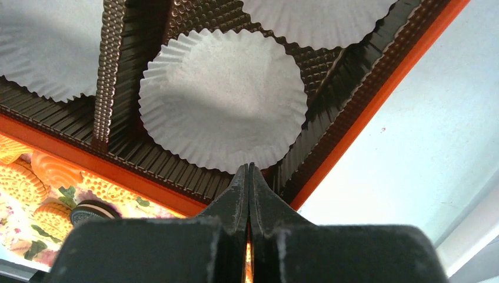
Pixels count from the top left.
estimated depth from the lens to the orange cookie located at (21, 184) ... 22.9 centimetres
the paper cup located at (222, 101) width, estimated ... 9.4 centimetres
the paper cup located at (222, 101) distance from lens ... 14.8 centimetres
